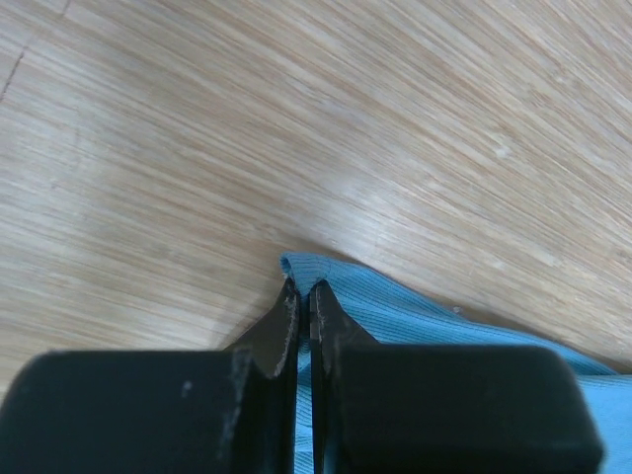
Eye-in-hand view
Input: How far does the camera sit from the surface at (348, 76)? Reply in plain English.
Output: The distance between the lens and the surface at (348, 76) is 0.128 m.
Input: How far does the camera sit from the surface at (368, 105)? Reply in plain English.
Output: The distance between the lens and the surface at (368, 105) is 0.133 m.
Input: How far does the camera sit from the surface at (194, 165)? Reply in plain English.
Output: The distance between the lens and the surface at (194, 165) is 0.128 m.
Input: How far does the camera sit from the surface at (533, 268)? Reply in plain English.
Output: The distance between the lens and the surface at (533, 268) is 0.177 m.
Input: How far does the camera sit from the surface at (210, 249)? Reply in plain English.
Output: The distance between the lens and the surface at (210, 249) is 0.140 m.
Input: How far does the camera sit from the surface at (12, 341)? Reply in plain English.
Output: The distance between the lens and the surface at (12, 341) is 0.137 m.
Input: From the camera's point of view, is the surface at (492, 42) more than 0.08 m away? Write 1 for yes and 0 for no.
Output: 1
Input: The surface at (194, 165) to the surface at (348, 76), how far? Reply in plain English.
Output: The surface at (194, 165) and the surface at (348, 76) are 0.059 m apart.
